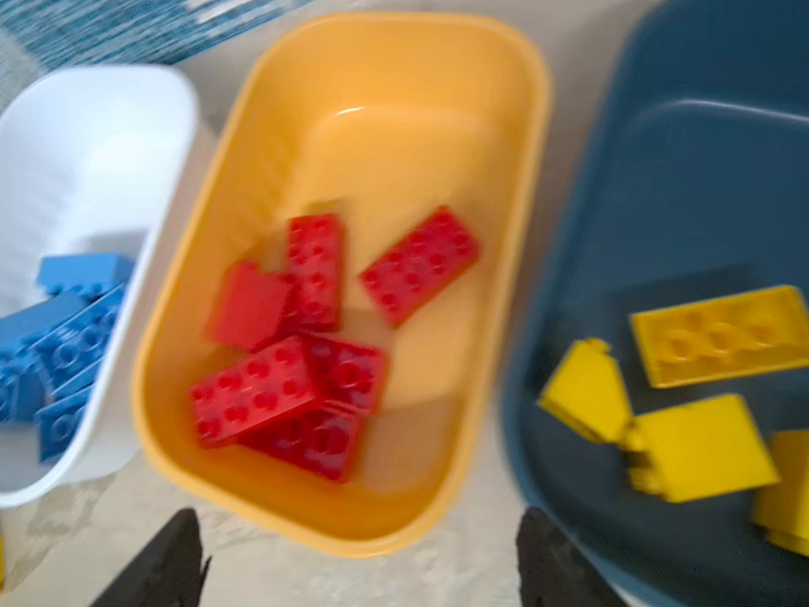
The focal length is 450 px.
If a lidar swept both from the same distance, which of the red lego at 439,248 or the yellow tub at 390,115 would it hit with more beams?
the yellow tub
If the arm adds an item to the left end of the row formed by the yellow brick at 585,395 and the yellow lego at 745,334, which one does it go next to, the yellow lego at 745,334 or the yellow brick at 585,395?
the yellow brick
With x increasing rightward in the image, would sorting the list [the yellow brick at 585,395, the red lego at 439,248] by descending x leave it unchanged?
yes
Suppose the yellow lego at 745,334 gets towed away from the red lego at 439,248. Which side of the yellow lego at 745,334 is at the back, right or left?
left
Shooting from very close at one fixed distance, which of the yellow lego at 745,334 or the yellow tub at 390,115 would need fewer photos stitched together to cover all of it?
the yellow lego
